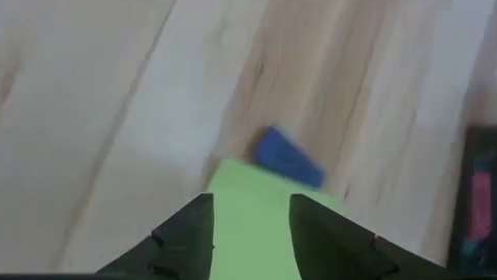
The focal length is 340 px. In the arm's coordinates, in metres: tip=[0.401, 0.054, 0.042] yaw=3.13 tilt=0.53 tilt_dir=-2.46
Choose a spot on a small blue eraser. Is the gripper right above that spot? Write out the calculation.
Small blue eraser: at (279, 157)
Spot straight below the gripper: (196, 185)
Gap right in the picture ≈ 0.043 m
Gap up in the picture ≈ 0.012 m
Picture right, in the arm's axes = (cos(yaw), sin(yaw)) = (cos(3.13), sin(3.13)) = (-1.000, 0.012)
Picture up, in the arm's axes = (-sin(yaw), cos(yaw)) = (-0.012, -1.000)
Move = gap right × picture right + gap up × picture up = 0.043 × (-1.000, 0.012) + 0.012 × (-0.012, -1.000) = (-0.043, -0.011) m
New position = tip + move = (0.401, 0.054) + (-0.043, -0.011) = (0.358, 0.043) m
Distance to move = √((-0.043)² + (-0.011)²) = 0.044 m
Lined up (within 0.02 m)? 0.044 ≥ 0.02, so no
